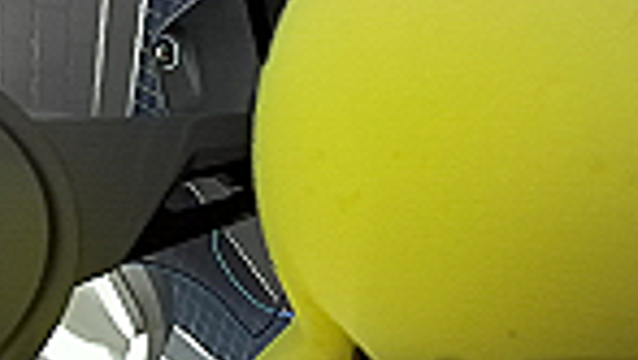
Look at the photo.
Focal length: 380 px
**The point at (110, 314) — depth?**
0.715 metres.

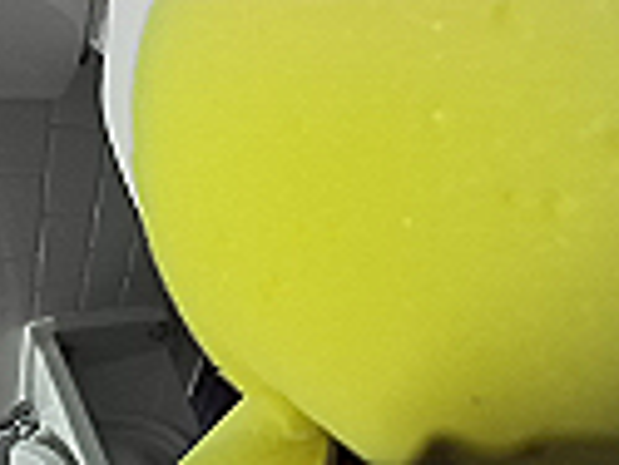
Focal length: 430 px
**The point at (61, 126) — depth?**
0.632 metres.

